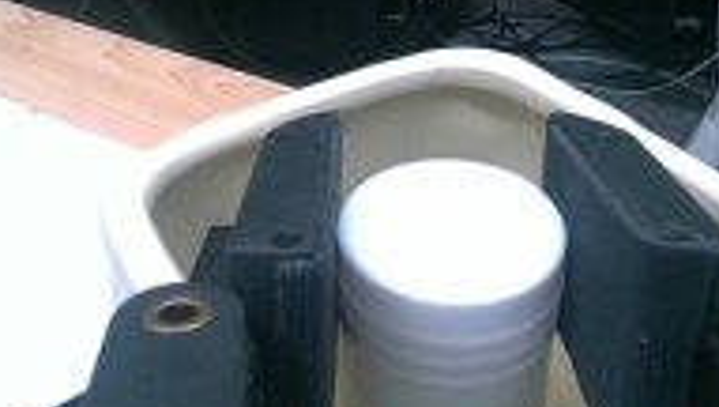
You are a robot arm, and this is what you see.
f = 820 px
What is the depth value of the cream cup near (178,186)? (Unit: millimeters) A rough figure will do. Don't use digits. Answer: one hundred twenty-five millimetres
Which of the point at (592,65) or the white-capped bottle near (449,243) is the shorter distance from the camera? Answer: the white-capped bottle near (449,243)
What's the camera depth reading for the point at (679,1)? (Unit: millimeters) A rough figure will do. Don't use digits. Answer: one thousand five hundred thirty-five millimetres
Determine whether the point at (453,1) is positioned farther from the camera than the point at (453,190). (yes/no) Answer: yes
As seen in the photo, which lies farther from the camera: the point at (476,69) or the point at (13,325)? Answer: the point at (13,325)
